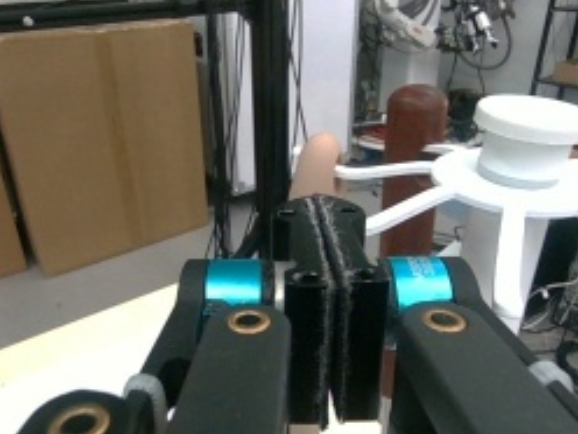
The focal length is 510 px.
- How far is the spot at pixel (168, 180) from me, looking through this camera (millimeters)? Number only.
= 2089
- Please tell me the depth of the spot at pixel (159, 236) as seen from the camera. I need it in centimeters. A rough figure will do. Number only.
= 216
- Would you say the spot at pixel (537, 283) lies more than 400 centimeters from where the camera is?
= Nope
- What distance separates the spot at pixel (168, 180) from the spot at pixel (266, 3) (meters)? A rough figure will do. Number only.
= 0.96
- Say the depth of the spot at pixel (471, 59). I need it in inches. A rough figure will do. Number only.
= 131
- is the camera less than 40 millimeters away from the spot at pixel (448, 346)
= Nope
